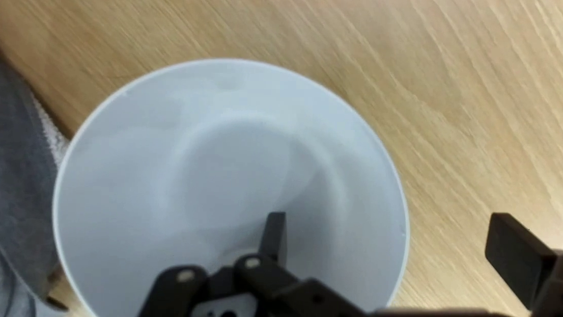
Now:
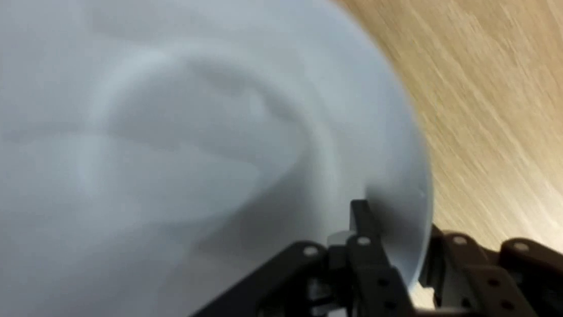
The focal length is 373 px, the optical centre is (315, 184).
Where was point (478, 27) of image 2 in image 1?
[444, 120]
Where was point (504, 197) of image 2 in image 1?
[476, 245]
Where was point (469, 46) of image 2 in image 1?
[439, 133]
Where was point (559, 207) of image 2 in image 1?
hidden
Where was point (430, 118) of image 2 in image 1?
[412, 185]
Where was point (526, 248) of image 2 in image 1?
on the gripper
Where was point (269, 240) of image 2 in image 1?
hidden
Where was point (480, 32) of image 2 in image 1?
[446, 123]
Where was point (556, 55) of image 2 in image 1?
[507, 138]
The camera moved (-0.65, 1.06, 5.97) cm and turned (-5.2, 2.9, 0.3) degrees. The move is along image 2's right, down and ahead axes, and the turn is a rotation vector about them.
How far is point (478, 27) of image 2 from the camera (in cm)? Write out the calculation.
Match in image 1: (444, 120)
Lens distortion: small
With the camera's turn undone = (444, 120) rotated by (5.2, -2.9, -0.3) degrees = (425, 85)
Parallax in y = 85 − 27 = 58 px
Pixels from centre = 85 − 184 = -99 px
Depth = (focal length × move down − pixels from centre × move ahead) ÷ parallax = (373 × 1.06 − (-99) × 5.97) ÷ 58 = (395.38 − (-591.03)) ÷ 58 = 986.41 ÷ 58 = 17.0 cm
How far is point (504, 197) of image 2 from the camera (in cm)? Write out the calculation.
Match in image 1: (476, 245)
Lens distortion: small
With the camera's turn undone = (476, 245) rotated by (5.2, -2.9, -0.3) degrees = (453, 209)
Parallax in x = 453 − 504 = -51 px
Pixels from centre = 453 − 315 = 138 px
Depth = (focal length × move right − pixels from centre × move ahead) ÷ parallax = (373 × (-0.65) − 138 × 5.97) ÷ (-51) = (-242.45 − 823.86) ÷ (-51) = -1066.31 ÷ (-51) = 20.9 cm
